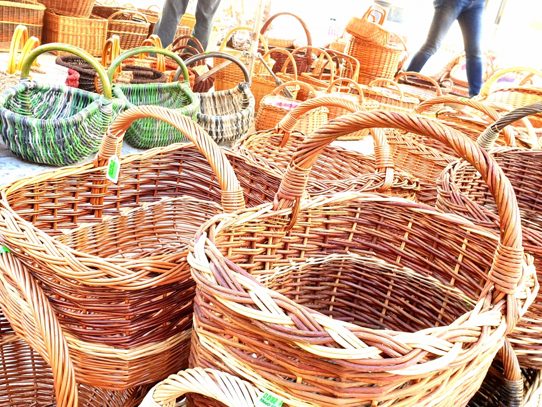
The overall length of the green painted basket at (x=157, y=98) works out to 35.9 centimeters.
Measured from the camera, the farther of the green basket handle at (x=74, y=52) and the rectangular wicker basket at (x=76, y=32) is the rectangular wicker basket.
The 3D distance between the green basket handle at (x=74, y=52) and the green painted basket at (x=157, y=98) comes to 55.2 centimeters.
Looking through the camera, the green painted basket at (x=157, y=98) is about 239.3 centimeters away.
